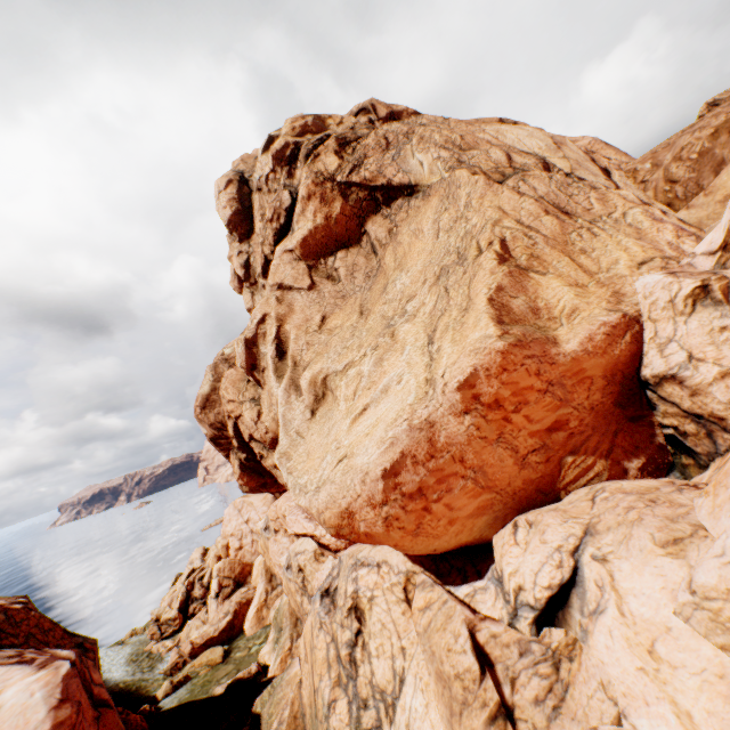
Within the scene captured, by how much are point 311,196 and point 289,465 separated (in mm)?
12403

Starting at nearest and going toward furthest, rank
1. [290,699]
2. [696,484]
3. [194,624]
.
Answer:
[696,484]
[290,699]
[194,624]

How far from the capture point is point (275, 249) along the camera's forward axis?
19016 mm

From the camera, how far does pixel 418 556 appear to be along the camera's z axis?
39.9 feet

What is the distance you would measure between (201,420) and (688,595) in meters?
34.5

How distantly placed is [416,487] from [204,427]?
2909 centimetres

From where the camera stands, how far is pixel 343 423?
37.2 ft

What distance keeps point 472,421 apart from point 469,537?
3610 millimetres

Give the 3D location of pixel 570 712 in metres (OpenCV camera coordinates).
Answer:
(4.03, 6.80, 7.14)

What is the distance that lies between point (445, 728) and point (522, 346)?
9.31 m

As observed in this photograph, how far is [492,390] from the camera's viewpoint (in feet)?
31.4

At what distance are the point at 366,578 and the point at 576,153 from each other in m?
21.9

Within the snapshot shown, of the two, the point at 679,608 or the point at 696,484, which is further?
the point at 696,484

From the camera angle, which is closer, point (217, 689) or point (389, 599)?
point (389, 599)

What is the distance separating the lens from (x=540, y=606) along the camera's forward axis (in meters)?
8.48

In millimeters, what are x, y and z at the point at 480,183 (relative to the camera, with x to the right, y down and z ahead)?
(4560, -7165, 14375)

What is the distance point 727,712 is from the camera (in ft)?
16.7

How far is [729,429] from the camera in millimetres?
8406

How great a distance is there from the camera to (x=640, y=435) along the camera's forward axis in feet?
35.8

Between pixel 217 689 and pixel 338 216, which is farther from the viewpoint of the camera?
pixel 217 689

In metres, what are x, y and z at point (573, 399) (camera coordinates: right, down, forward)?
(5.95, 0.99, 10.43)

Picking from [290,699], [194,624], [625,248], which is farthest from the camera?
[194,624]

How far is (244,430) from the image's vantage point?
19766 millimetres
